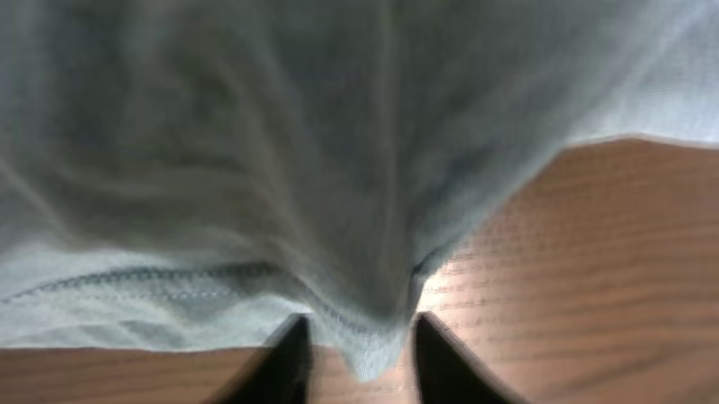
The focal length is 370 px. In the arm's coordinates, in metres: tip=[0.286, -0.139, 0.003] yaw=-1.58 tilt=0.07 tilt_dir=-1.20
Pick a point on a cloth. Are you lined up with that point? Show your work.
Cloth: at (263, 149)
Going straight down, the gripper lands at: (358, 316)
Gap right in the image: about -0.021 m
Gap up in the image: about 0.047 m
Image right, in the arm's axes = (cos(yaw), sin(yaw)) = (cos(-1.58), sin(-1.58)) = (-0.009, -1.000)
Image up, in the arm's axes = (-sin(yaw), cos(yaw)) = (1.000, -0.009)
Move = gap right * image right + gap up * image up = -0.021 * (-0.009, -1.000) + 0.047 * (1.000, -0.009) = (0.047, 0.021) m
Goal = tip + move = (0.286, -0.139) + (0.047, 0.021) = (0.333, -0.118) m
Length of the move = sqrt(0.047^2 + 0.021^2) = 0.051 m
Lined up (within 0.02 m)? 0.051 >= 0.02, so no
